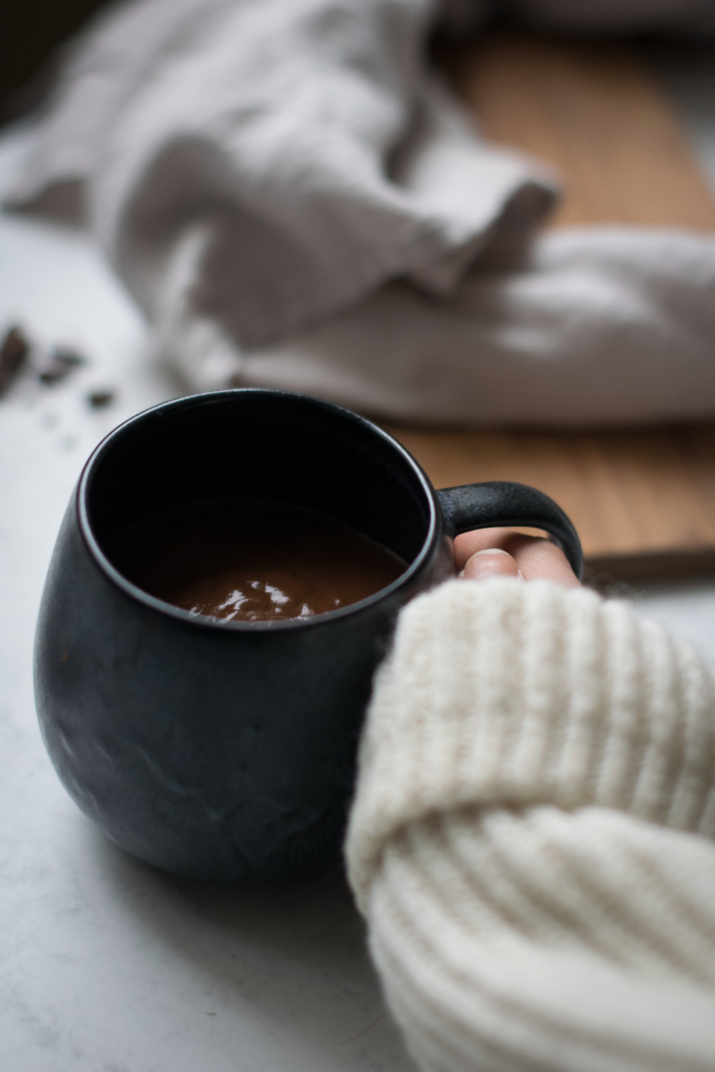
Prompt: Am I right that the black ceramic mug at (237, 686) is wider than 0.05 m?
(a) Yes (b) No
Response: a

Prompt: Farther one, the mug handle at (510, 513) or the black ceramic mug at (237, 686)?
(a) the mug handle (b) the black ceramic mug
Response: a

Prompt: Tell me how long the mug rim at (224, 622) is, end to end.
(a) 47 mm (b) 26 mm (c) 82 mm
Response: c

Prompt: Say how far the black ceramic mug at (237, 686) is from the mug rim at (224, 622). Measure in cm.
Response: 1.4 cm

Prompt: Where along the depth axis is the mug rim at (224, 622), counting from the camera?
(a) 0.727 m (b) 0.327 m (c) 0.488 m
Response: b

